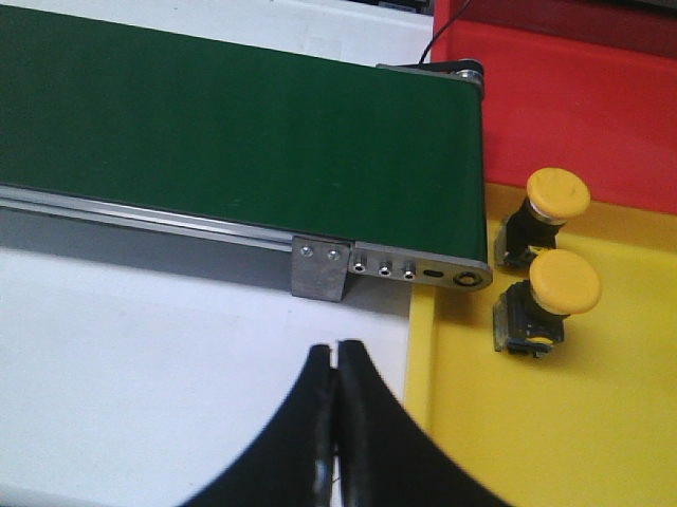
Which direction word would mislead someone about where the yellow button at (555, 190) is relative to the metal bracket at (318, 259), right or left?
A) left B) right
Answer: A
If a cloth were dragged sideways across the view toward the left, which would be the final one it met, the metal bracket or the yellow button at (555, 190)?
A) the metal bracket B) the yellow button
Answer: A
